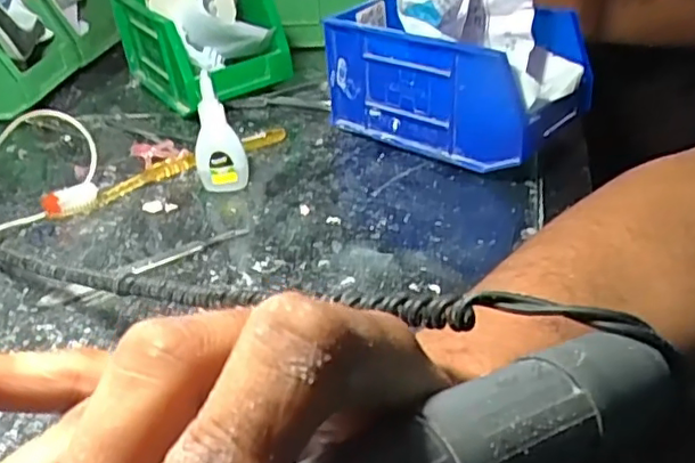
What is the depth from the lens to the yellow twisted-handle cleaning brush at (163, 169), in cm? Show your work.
Edge pixels: (42, 209), (286, 135)
Actual span parallel to the image plane ≈ 19.3 cm
Apparent span = √((286 − 42)² + (209 − 135)²) = 255 px
Focal length ≈ 660 px
Depth = focal length × actual span / apparent span = 660 × 19.3 / 255 = 50.0 cm
